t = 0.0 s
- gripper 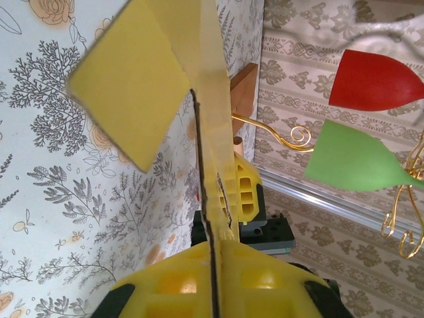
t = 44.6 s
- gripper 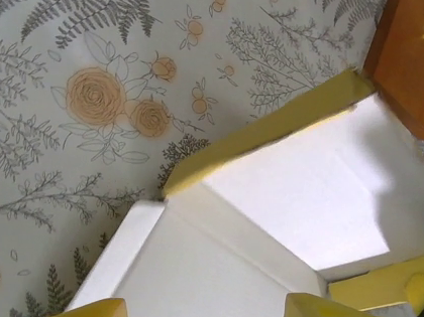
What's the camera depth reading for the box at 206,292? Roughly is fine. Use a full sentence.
The depth of the box at 206,292 is 0.28 m.

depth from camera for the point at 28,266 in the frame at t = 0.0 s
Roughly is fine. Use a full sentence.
From the lens, the point at 28,266 in the frame at t = 0.0 s is about 0.21 m away.

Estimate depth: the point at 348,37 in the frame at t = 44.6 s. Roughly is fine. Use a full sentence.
From where the picture was taken, the point at 348,37 in the frame at t = 44.6 s is about 0.40 m away.

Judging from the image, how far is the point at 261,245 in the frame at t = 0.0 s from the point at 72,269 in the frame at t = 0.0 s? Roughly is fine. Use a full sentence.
A straight line from the point at 261,245 in the frame at t = 0.0 s to the point at 72,269 in the frame at t = 0.0 s would be 0.19 m long.

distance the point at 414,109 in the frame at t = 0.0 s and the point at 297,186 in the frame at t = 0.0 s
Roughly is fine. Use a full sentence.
Measured in 3D, the distance from the point at 414,109 in the frame at t = 0.0 s to the point at 297,186 in the frame at t = 0.0 s is 0.44 m.

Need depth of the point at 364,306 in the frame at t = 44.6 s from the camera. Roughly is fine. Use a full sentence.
Looking through the camera, the point at 364,306 in the frame at t = 44.6 s is about 0.33 m away.

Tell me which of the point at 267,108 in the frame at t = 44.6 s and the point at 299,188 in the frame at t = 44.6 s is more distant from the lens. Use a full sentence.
From the camera's viewpoint, the farther of the point at 267,108 in the frame at t = 44.6 s and the point at 299,188 in the frame at t = 44.6 s is the point at 267,108 in the frame at t = 44.6 s.

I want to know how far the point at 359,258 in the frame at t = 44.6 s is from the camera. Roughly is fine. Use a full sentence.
The depth of the point at 359,258 in the frame at t = 44.6 s is 0.32 m.

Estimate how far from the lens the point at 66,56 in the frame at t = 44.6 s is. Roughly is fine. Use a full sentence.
The point at 66,56 in the frame at t = 44.6 s appears at a camera distance of 0.26 m.

